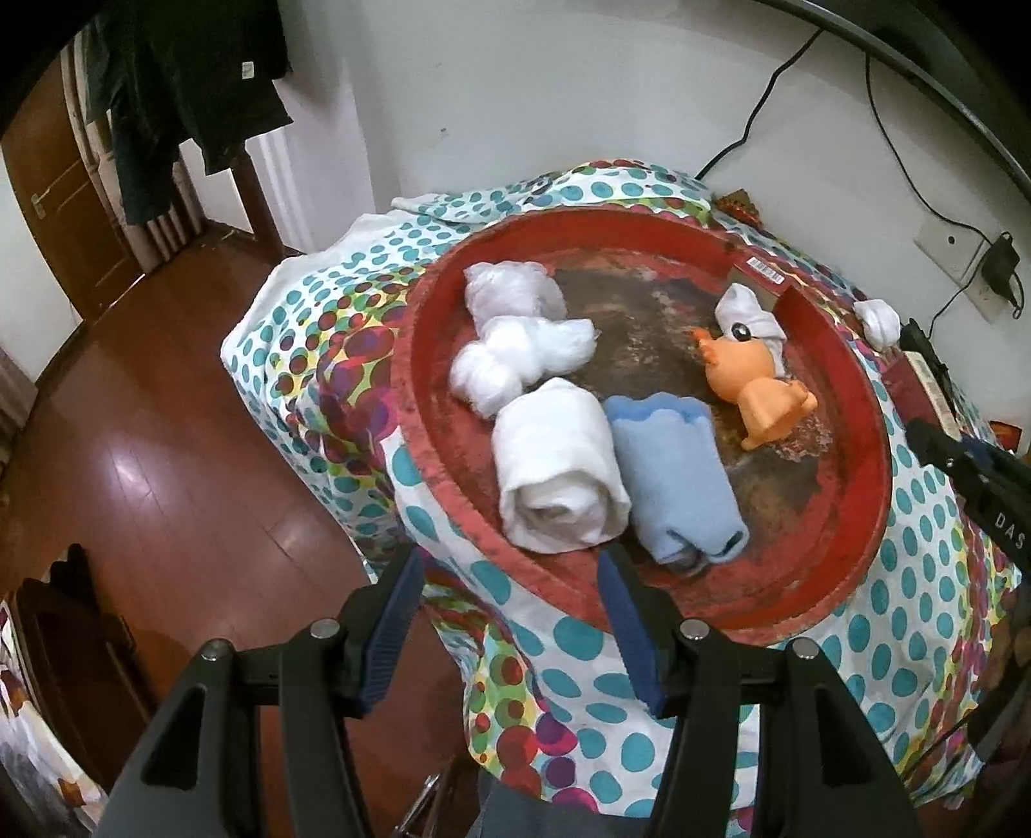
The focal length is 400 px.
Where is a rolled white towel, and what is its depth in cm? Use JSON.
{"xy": [557, 470], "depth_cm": 13.4}
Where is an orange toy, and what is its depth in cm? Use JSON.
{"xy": [754, 387], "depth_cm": 18.8}
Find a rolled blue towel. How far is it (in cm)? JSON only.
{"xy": [673, 477], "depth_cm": 14.9}
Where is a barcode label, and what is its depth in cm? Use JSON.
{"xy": [768, 274], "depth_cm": 23.4}
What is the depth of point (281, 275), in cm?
47.7
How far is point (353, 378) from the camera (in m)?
0.227
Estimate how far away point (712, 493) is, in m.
0.143
